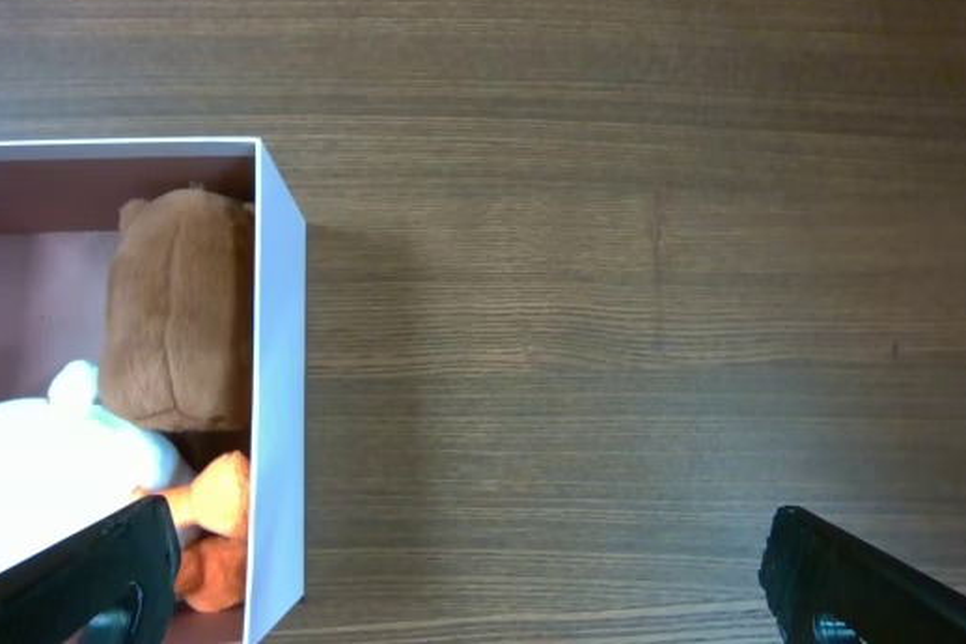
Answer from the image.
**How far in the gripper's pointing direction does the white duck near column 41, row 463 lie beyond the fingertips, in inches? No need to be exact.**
Estimated 5 in.

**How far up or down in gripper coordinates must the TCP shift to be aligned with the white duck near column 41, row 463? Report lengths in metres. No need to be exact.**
Move the gripper 0.08 m down.

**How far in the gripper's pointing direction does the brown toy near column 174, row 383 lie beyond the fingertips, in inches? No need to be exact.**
Estimated 5 in.

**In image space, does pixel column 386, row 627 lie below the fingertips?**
Yes.

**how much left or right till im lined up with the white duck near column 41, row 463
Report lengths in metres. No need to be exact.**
0.17 m left, more or less.

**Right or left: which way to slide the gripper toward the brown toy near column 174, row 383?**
The brown toy near column 174, row 383? left.

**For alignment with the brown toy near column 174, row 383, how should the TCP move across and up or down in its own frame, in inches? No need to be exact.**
You'd move 5 in left and 2 in down.

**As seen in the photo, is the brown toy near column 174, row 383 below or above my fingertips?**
In the photo, the brown toy near column 174, row 383 is above the fingertips.

